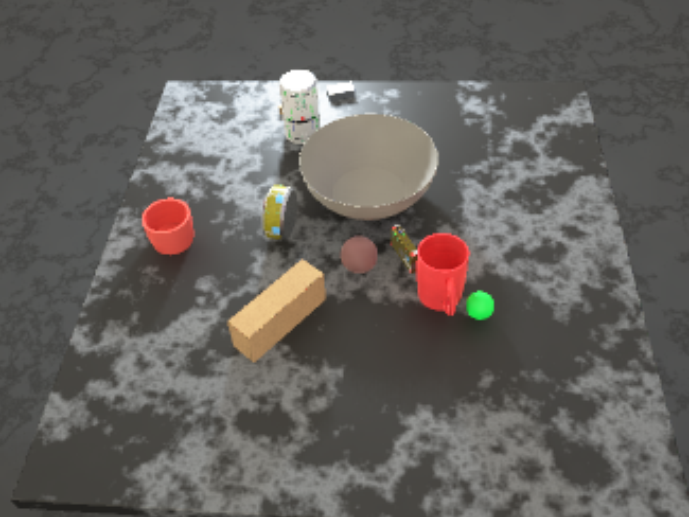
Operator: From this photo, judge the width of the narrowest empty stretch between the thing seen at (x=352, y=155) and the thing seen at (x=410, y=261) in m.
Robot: 0.018
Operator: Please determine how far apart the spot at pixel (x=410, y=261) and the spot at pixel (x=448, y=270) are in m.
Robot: 0.111
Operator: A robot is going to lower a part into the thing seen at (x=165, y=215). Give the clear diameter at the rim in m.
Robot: 0.068
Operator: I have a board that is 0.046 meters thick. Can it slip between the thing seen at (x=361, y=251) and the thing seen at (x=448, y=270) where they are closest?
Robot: yes
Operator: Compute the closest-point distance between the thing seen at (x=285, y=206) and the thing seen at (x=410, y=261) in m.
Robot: 0.160
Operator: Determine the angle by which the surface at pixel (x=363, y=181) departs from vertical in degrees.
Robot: 90
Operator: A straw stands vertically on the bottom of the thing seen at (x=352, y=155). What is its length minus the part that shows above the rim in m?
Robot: 0.078
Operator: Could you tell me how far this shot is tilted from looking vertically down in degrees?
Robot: 40
